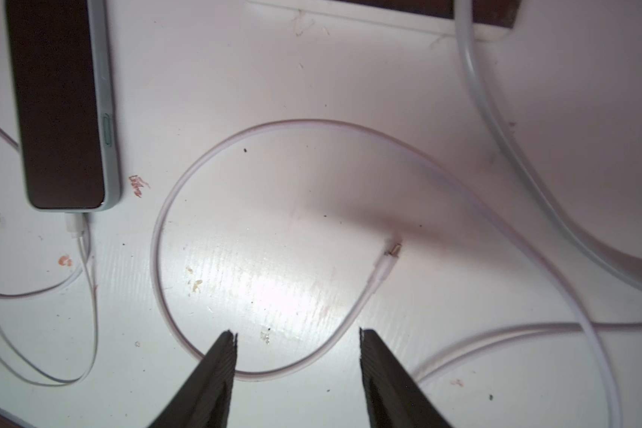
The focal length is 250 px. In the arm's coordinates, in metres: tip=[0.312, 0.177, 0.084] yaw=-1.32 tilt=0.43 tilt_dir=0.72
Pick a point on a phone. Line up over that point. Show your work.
Phone: pixel (55, 11)
Where the gripper would land: (317, 276)
Gap right in the picture: about -0.178 m
Gap up in the picture: about 0.162 m
Picture right, in the arm's axes = (cos(yaw), sin(yaw)) = (cos(-1.32), sin(-1.32)) = (0.248, -0.969)
Picture up, in the arm's axes = (-sin(yaw), cos(yaw)) = (0.969, 0.248)
Move = gap right * picture right + gap up * picture up = -0.178 * (0.248, -0.969) + 0.162 * (0.969, 0.248) = (0.113, 0.213) m
New position = tip + move = (0.312, 0.177) + (0.113, 0.213) = (0.425, 0.390) m
Length of the move = sqrt(0.113^2 + 0.213^2) = 0.241 m
Lined up already (within 0.02 m)? 0.241 >= 0.02, so no
